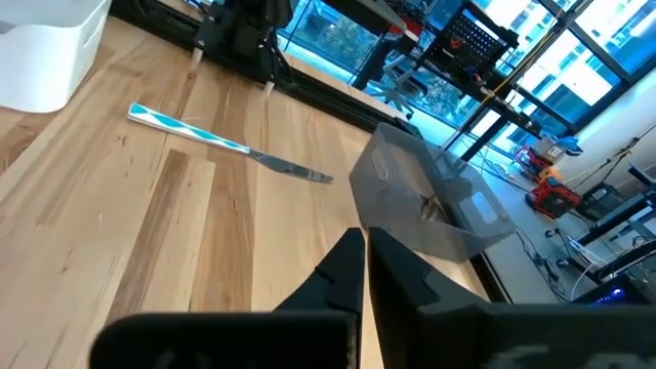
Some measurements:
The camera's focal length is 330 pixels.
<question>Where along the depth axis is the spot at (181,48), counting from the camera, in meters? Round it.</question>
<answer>0.46 m</answer>
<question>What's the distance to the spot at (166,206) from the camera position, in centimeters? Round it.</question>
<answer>27 cm</answer>
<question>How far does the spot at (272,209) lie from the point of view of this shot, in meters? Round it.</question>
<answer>0.33 m</answer>
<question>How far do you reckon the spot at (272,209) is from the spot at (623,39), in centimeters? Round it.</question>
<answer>521 cm</answer>
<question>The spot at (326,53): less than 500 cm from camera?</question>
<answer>Yes</answer>
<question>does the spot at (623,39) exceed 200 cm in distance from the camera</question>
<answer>Yes</answer>
